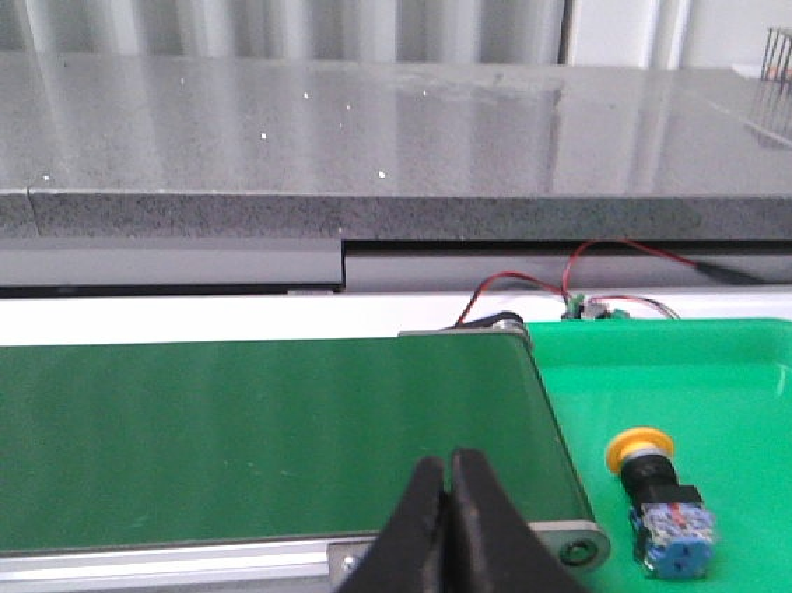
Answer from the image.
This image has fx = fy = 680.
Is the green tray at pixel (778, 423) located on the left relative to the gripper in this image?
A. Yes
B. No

B

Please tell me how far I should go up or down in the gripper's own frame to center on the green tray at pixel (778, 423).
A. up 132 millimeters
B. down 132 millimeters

B

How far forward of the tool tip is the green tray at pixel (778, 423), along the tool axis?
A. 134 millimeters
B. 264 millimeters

B

